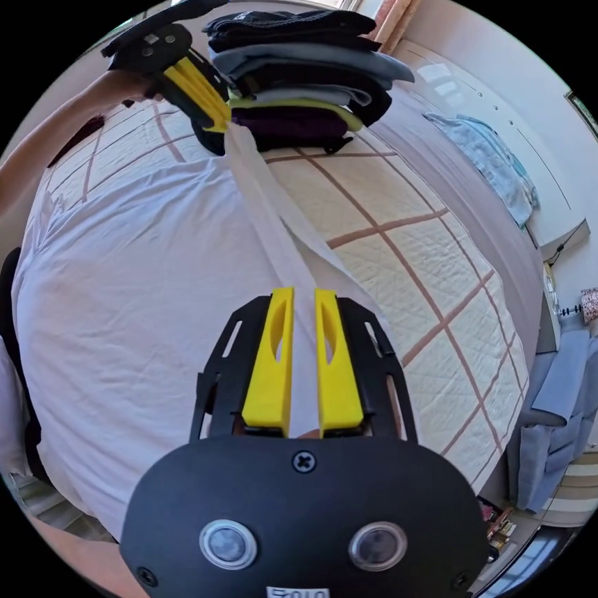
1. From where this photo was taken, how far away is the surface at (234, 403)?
Its depth is about 62 mm.
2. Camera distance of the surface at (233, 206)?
Estimated at 245 mm.
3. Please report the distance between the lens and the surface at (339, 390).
About 65 mm.
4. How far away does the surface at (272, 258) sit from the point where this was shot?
The camera is 233 mm from the surface at (272, 258).
